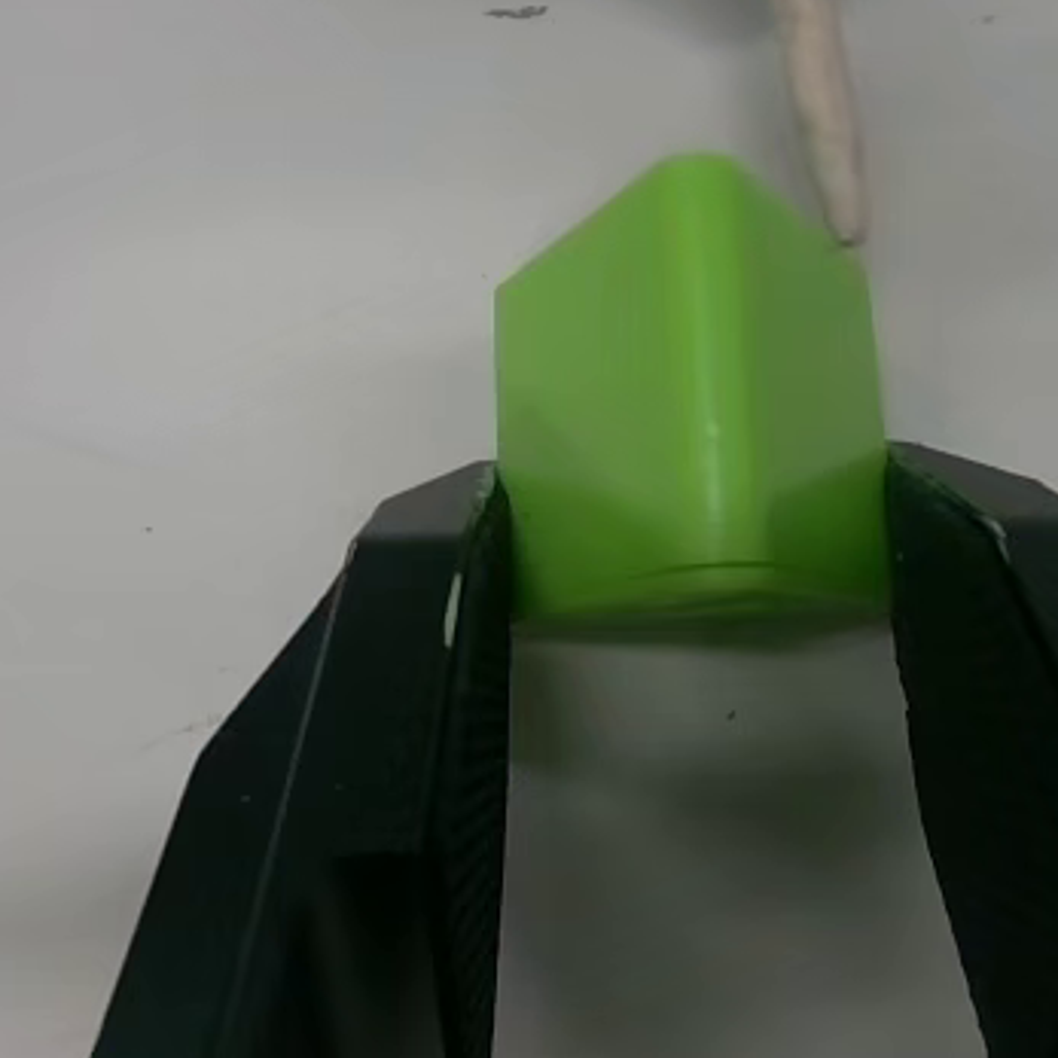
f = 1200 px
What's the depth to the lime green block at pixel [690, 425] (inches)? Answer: About 3.2 in
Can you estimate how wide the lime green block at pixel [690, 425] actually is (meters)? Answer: About 0.030 m
